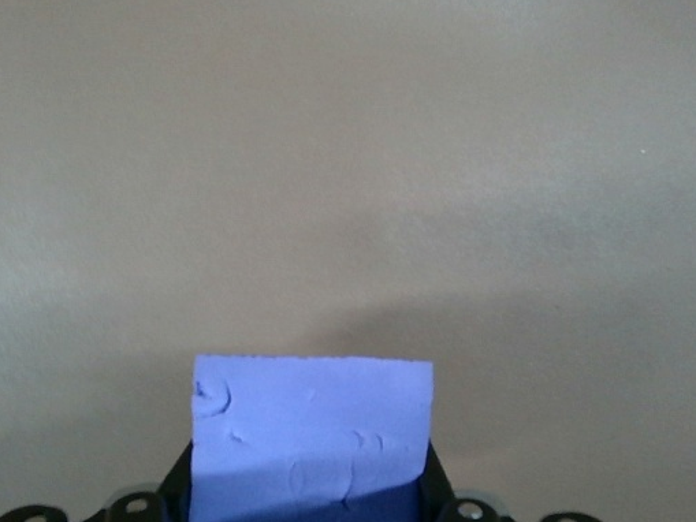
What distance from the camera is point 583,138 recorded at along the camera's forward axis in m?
0.269

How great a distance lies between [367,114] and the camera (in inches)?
10.01

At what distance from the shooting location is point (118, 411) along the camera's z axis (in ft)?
0.778

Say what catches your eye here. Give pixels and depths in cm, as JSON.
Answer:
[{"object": "purple block", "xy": [311, 472], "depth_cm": 12.8}]

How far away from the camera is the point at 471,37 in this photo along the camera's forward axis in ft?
0.859

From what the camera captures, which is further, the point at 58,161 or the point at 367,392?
the point at 58,161

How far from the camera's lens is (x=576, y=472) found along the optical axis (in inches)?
10.42

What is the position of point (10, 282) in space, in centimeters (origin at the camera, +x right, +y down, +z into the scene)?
(-15.0, 0.9, 23.2)

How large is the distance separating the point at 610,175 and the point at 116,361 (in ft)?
0.842

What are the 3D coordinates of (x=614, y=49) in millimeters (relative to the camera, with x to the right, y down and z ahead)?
(136, -108, 272)

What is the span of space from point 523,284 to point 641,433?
10.1cm

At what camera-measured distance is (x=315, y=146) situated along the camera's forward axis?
25.1 cm

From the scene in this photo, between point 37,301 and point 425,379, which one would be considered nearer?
point 425,379

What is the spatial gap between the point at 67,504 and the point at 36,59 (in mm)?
200

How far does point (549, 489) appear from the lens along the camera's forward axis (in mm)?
263

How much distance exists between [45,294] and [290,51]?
15.7 cm

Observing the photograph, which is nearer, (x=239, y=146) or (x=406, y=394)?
(x=406, y=394)

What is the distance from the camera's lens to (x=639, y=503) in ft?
0.882
